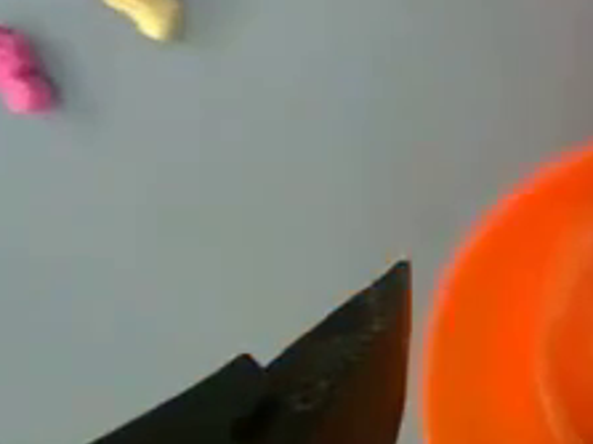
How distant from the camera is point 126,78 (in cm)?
27.5

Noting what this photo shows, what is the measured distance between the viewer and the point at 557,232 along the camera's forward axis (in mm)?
185

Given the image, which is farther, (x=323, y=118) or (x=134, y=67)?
(x=134, y=67)

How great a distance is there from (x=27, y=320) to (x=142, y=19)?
0.387ft

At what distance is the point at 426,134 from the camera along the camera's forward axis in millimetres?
223

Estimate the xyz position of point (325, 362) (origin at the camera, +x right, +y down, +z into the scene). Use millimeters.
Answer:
(3, 12, 76)

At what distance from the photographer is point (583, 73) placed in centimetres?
19.7

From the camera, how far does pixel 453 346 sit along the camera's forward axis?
0.597ft

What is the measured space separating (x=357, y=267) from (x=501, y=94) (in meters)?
0.064

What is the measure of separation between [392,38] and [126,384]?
14.5 cm

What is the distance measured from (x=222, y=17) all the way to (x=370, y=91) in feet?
0.171

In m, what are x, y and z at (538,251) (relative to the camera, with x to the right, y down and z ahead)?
(0.054, 0.007, 0.187)

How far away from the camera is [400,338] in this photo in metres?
0.094

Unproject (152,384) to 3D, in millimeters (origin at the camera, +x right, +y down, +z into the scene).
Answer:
(-43, 50, 290)

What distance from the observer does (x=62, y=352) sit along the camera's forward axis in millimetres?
309

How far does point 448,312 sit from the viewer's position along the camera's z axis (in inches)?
7.01

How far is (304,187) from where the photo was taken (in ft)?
0.809

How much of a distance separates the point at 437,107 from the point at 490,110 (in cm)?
1.5

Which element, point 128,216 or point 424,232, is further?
point 128,216

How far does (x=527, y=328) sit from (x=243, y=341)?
0.097 m
